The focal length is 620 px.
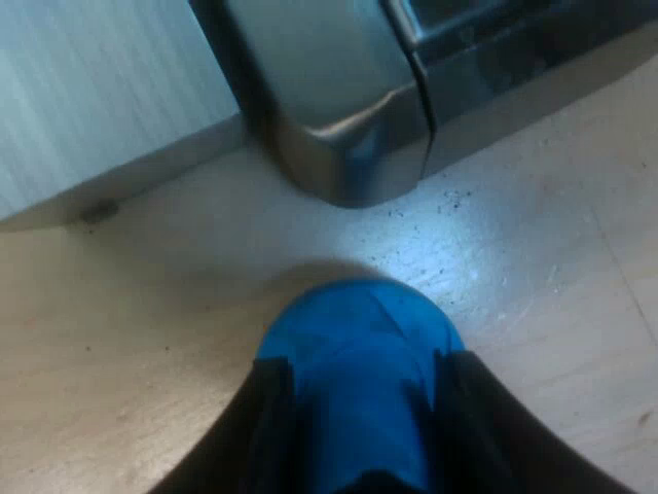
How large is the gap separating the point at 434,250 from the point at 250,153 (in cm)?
5.4

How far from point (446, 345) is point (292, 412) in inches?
1.84

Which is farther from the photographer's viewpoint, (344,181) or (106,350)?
(106,350)

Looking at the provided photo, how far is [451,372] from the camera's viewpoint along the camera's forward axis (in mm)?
107

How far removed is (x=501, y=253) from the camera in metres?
0.17

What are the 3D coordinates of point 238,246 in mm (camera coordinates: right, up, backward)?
(-25, 4, -159)

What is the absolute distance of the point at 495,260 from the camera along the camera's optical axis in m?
0.17

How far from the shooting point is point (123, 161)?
10.4 centimetres

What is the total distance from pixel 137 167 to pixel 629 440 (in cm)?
15.2

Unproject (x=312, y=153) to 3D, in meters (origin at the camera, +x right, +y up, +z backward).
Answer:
(-0.005, 0.020, -0.115)

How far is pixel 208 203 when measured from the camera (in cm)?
15.7

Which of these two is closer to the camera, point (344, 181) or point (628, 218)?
point (344, 181)

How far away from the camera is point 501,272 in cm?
16.9

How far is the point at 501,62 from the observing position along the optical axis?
0.353 feet

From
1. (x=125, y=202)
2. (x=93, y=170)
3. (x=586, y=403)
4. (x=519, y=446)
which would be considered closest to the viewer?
(x=519, y=446)

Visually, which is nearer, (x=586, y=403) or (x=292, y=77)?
(x=292, y=77)

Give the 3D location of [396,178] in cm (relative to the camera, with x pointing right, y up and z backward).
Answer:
(1.2, 1.7, -12.9)

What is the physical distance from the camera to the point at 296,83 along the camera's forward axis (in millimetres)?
105

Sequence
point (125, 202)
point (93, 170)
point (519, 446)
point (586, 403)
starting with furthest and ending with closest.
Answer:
point (586, 403) → point (125, 202) → point (93, 170) → point (519, 446)

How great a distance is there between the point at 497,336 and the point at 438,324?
0.04 metres

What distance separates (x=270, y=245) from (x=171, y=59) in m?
0.07

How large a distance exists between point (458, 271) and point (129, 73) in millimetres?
99

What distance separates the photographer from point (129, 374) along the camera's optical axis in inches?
6.26
